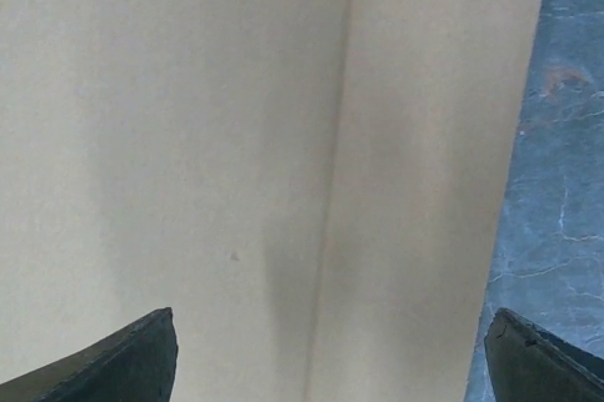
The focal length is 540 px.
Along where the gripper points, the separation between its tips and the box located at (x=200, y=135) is 91 mm.
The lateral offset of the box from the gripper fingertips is 52 mm to the left.
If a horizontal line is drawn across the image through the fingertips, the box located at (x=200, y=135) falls above it.
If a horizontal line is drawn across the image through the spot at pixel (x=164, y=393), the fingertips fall above it.
